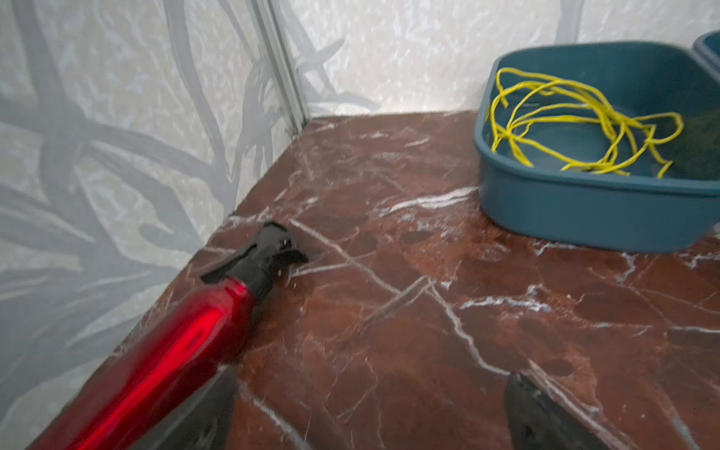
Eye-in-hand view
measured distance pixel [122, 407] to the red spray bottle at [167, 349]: 2.9 centimeters
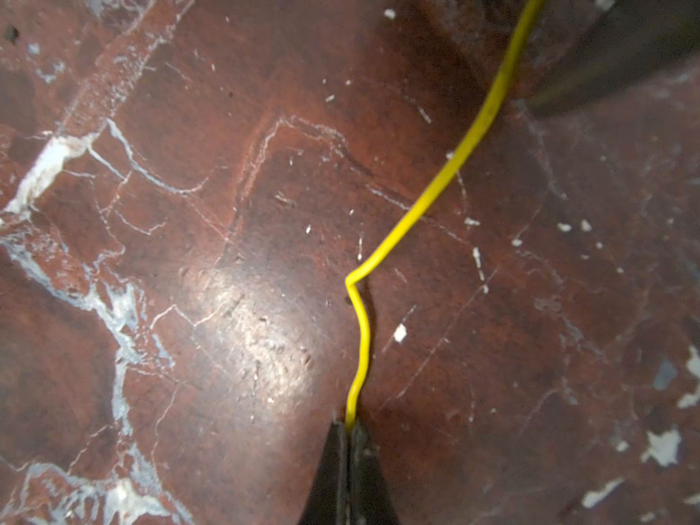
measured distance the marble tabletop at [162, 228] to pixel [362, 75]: 8.5 centimeters
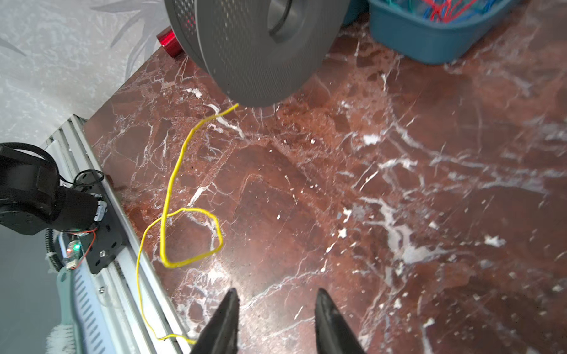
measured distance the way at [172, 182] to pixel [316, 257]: 26.1 centimeters
